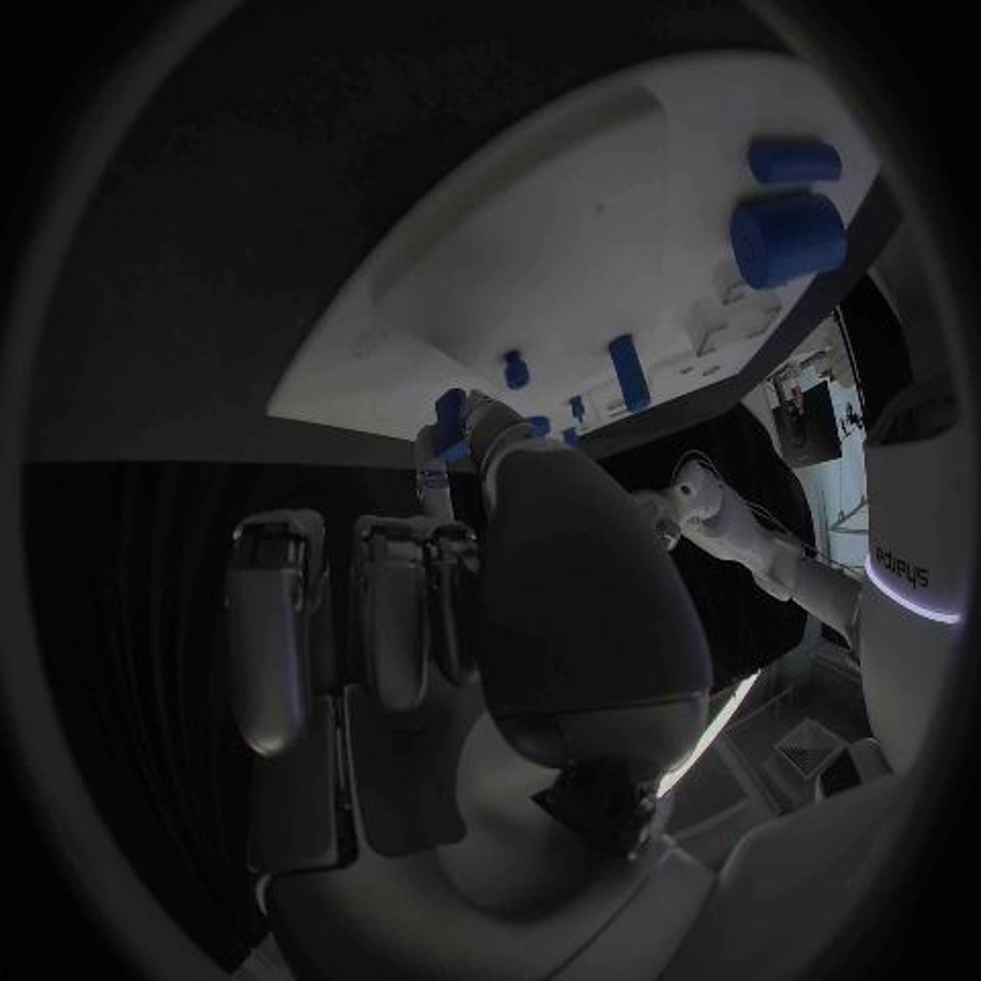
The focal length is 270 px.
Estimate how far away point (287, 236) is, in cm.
6.5
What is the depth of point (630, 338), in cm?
14.4
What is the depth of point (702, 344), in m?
0.153
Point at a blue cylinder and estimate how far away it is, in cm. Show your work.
Location: (634, 389)
Edges: (620, 338), (640, 409)
Size in the image = √((640 − 620)² + (409 − 338)²) = 74 px
Actual size ≈ 3.7 cm
Distance = focal length × actual size / size in the image = 270 × 3.7 / 74 = 13.5 cm
